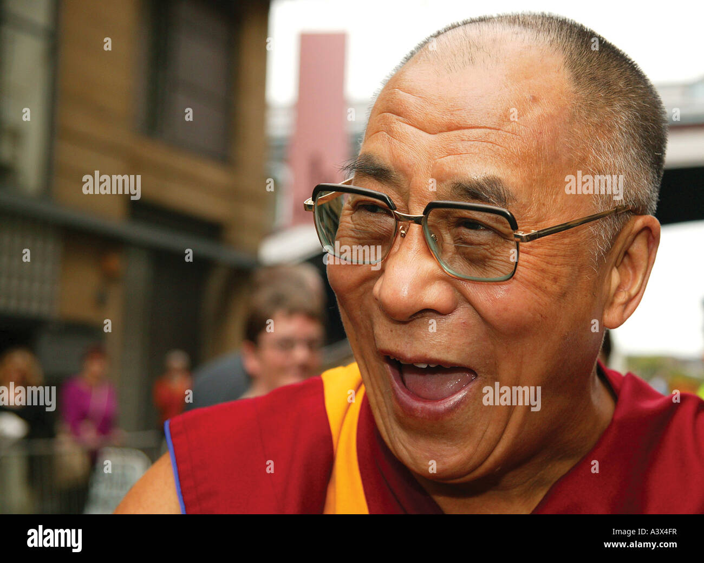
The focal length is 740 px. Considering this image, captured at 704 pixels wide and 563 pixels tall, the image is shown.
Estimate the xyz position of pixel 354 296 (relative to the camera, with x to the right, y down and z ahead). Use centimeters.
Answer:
(0, 2, 116)

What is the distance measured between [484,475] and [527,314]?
29 cm

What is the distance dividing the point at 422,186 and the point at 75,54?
26.8ft

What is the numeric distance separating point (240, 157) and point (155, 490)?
9.41 m

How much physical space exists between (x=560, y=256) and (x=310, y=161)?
5307 mm

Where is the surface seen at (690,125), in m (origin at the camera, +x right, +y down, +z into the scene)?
(1.64, -0.75, 3.58)

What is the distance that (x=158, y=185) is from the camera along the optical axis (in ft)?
30.3

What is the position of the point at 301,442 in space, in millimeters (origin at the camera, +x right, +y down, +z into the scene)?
(-86, 273, 1248)

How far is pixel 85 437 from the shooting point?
585cm

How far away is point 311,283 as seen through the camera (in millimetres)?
3100

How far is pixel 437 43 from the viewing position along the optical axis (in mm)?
1162

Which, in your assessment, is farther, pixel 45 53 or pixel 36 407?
pixel 45 53

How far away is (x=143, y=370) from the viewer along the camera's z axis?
909 centimetres

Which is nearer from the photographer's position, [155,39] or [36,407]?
[36,407]

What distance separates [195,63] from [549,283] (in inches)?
391

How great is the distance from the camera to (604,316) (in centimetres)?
118

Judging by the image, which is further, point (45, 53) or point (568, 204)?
point (45, 53)

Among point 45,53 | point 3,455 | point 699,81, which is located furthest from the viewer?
point 45,53

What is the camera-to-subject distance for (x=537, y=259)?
3.56 ft

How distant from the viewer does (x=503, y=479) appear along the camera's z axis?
4.05 ft

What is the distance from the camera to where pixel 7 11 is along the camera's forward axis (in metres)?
7.60

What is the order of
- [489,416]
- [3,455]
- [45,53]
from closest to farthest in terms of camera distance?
[489,416], [3,455], [45,53]
